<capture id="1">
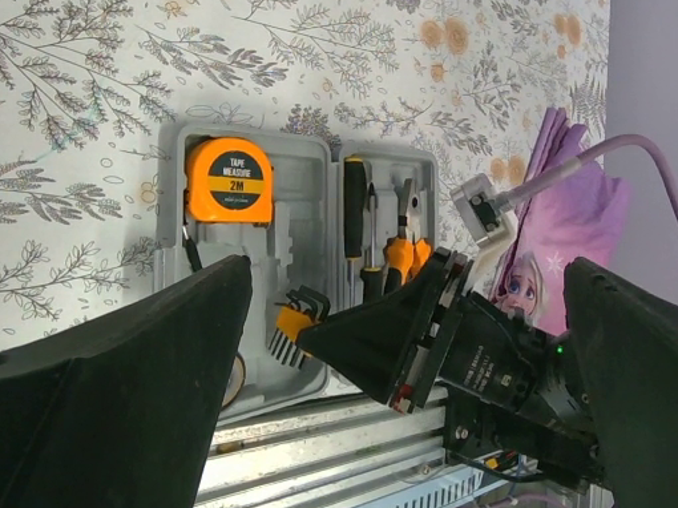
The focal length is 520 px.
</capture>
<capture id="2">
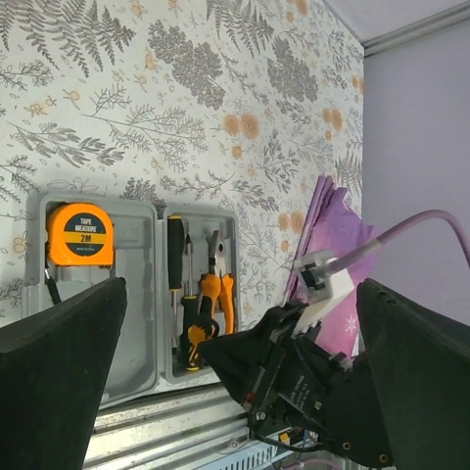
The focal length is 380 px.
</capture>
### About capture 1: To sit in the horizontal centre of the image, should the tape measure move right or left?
right

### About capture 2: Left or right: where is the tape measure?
left

